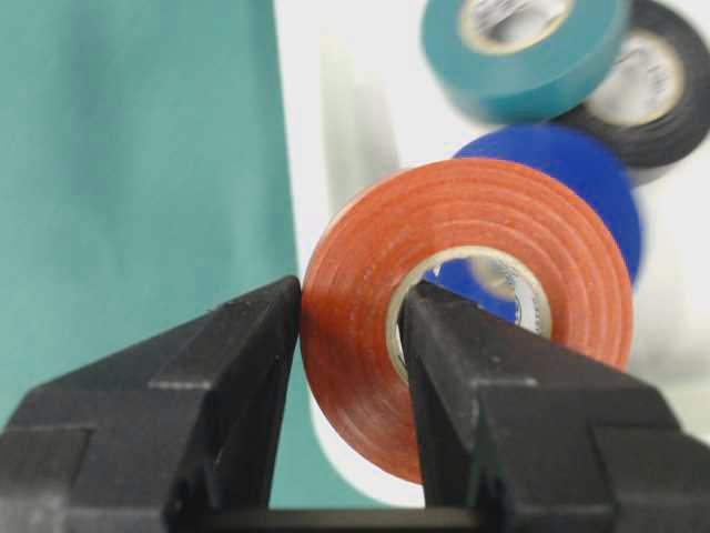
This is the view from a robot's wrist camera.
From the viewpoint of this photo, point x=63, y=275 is 257 millimeters away.
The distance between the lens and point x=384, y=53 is 278 millimeters.
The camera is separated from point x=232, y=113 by 274 millimeters.
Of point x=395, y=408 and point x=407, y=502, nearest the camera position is point x=395, y=408.
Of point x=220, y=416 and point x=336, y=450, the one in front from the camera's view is point x=220, y=416.
